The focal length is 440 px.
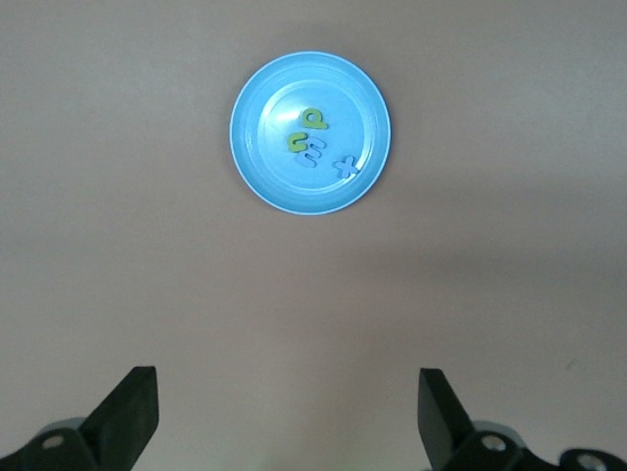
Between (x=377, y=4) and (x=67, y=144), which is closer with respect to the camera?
(x=377, y=4)

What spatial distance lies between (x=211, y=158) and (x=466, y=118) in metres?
0.333

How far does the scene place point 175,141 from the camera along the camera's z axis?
1.900ft

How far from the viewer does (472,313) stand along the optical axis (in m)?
0.618

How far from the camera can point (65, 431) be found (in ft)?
0.366

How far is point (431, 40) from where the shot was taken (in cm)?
53.9

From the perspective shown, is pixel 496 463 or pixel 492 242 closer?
pixel 496 463

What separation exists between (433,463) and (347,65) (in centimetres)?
48.2

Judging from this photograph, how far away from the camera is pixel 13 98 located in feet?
1.881

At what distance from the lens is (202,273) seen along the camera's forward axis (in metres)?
0.620

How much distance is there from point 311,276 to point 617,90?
45.6cm

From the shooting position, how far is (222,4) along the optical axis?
53.8cm

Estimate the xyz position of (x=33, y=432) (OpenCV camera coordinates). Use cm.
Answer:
(-43.4, 30.6, 69.0)

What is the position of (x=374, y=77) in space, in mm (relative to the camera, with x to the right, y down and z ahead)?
(76, -199, 551)

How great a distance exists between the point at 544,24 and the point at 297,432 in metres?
0.649

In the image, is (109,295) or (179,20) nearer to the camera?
(179,20)

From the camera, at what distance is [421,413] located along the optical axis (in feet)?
0.478
